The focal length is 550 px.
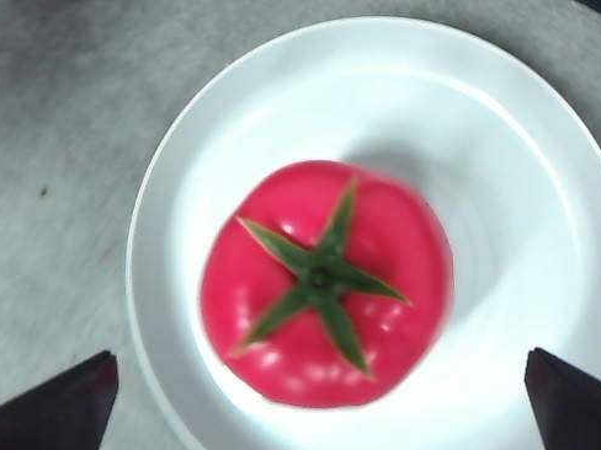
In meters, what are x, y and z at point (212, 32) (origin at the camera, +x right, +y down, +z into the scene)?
(-0.038, -0.083, 0.242)

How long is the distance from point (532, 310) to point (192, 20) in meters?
0.184

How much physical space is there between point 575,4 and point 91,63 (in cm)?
20.4

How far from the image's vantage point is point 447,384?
0.684 feet

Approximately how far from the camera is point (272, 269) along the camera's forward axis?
0.157m

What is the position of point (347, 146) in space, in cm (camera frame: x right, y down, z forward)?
(1.9, -3.1, 22.1)

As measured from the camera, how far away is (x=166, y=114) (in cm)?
24.8

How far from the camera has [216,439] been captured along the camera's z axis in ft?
0.731

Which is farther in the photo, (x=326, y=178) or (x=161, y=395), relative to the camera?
(x=161, y=395)

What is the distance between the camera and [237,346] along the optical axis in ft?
0.515

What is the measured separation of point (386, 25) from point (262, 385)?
0.442 feet

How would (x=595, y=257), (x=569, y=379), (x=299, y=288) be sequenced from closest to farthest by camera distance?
(x=569, y=379), (x=299, y=288), (x=595, y=257)

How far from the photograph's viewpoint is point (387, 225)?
15.6 centimetres

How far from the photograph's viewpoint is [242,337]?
15.7 cm

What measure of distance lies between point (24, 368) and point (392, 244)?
0.200m

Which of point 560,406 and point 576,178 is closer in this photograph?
point 560,406

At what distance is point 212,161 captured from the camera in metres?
0.234

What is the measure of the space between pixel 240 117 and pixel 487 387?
0.470ft

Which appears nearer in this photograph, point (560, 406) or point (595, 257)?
point (560, 406)

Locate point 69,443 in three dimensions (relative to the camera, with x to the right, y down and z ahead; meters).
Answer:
(-0.043, 0.041, 0.105)

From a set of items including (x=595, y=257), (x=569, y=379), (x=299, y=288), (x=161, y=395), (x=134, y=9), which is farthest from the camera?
(x=134, y=9)

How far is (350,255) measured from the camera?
15.4 centimetres

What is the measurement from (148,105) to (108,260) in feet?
0.235
